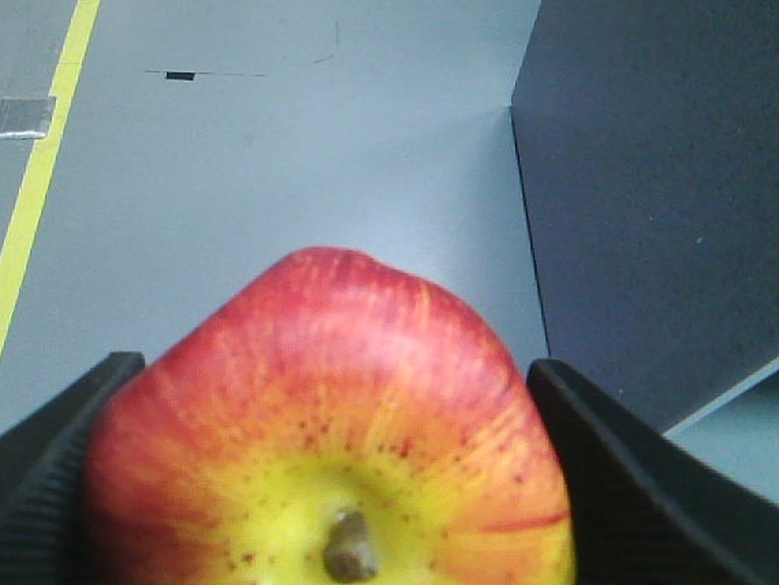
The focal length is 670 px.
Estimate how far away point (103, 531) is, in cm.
9.2
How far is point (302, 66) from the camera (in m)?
1.503
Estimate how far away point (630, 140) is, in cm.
82.8
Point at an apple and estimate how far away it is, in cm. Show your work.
Location: (327, 325)
Edge pixels: (103, 416), (539, 416)
Size in the image = 539 − 103 = 436 px
Actual size ≈ 6.4 cm
Distance from the camera = focal length × actual size / size in the image = 670 × 6.4 / 436 = 9.8 cm
